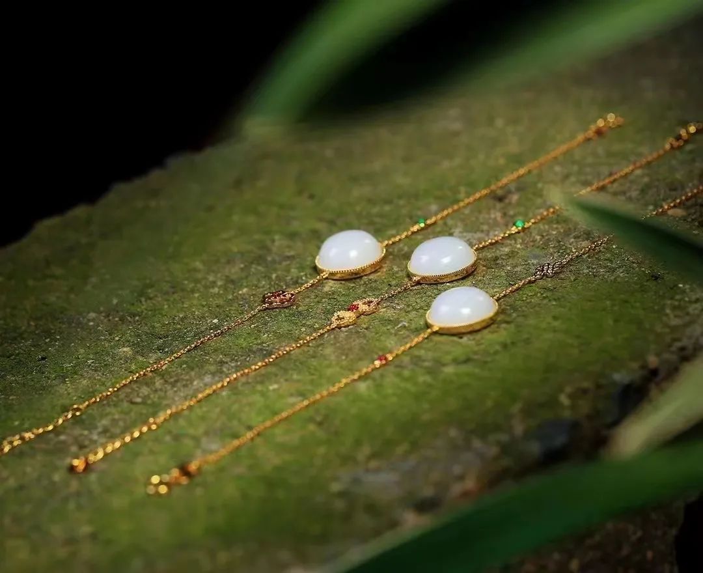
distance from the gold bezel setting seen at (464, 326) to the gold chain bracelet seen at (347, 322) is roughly 3 cm
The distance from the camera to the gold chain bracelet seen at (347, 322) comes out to 28 cm.
